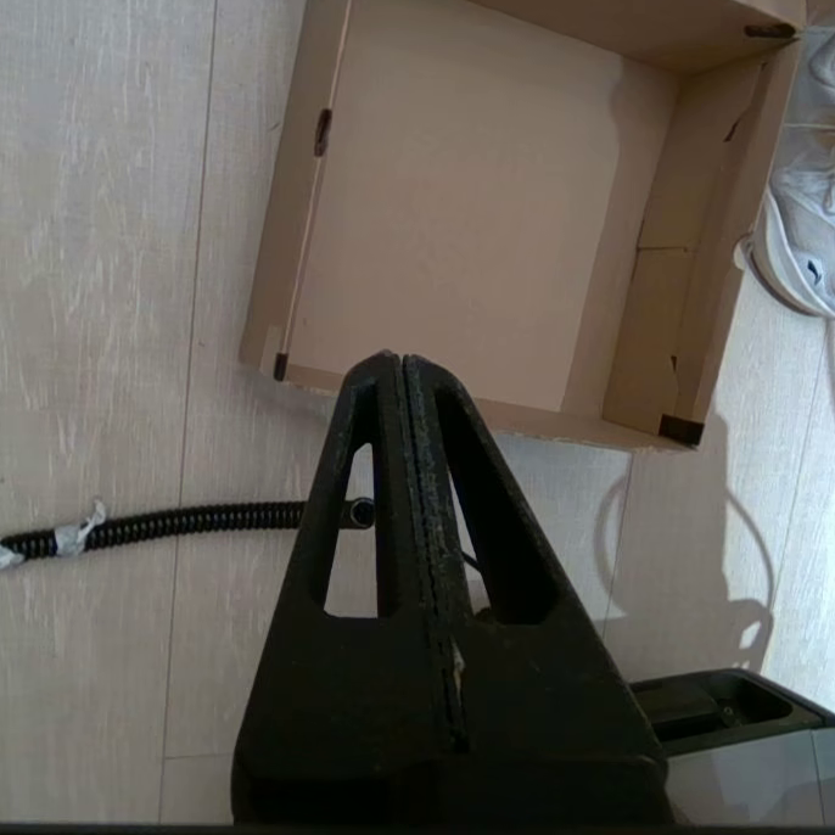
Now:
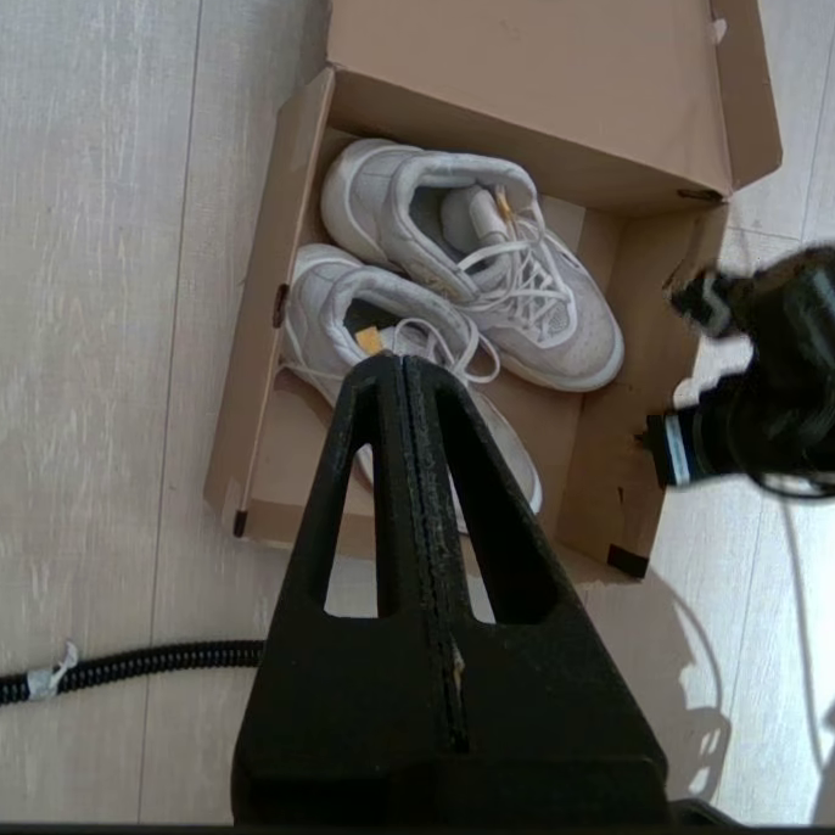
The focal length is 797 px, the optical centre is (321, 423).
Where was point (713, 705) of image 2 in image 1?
[756, 597]
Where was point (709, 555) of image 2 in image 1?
[757, 441]
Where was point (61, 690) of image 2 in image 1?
[89, 547]
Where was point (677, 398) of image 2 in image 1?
[735, 261]
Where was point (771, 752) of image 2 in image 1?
[813, 649]
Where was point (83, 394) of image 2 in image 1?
[109, 242]
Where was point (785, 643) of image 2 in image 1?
[833, 536]
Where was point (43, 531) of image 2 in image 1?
[69, 384]
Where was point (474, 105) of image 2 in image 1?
out of view
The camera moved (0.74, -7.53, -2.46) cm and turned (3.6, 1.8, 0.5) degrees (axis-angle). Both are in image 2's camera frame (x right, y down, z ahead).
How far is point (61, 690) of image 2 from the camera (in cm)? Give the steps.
In image 1: (89, 547)
Lens distortion: small
Corrected for the turn = (89, 547) rotated by (-3.6, -1.8, -0.5) degrees = (60, 603)
Parallax in y = 603 - 690 = -87 px
Pixels from centre = 603 - 423 = 180 px
Depth = (focal length * move down - pixels from centre * move ahead) / parallax = (797 * (-7.53) - 180 * (-2.46)) / (-87) = (-6001.41 - (-442.8)) / (-87) = -5558.61 / (-87) = 63.9 cm
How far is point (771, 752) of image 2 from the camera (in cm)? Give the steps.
In image 1: (813, 649)
Lens distortion: too large to triangulate
Estimated depth ~ 88.9 cm
